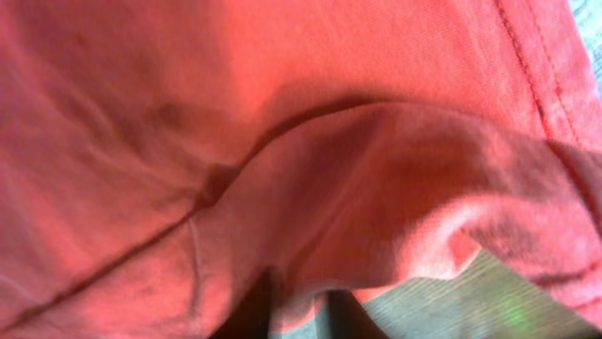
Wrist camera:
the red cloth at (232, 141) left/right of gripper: Left.
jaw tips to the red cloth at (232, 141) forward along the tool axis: 5.2 centimeters.
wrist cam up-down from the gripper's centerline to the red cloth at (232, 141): Up: 2.7 centimeters.
